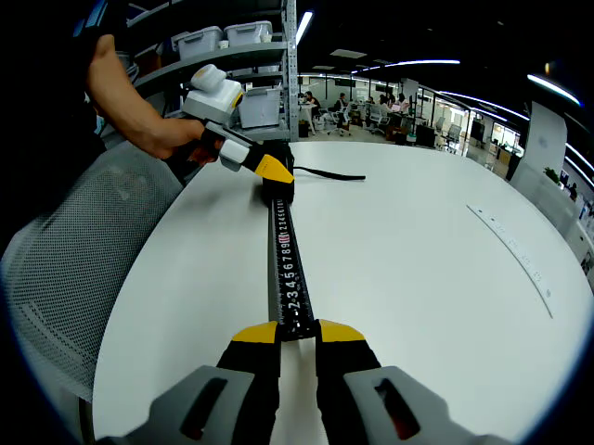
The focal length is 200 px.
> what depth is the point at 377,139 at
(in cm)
396 centimetres.
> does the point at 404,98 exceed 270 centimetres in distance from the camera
Yes.
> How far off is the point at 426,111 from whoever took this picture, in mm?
4017 millimetres.
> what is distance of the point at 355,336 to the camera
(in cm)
8 centimetres.
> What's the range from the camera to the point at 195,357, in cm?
11 centimetres.
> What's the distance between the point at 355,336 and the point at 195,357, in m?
0.12 metres.
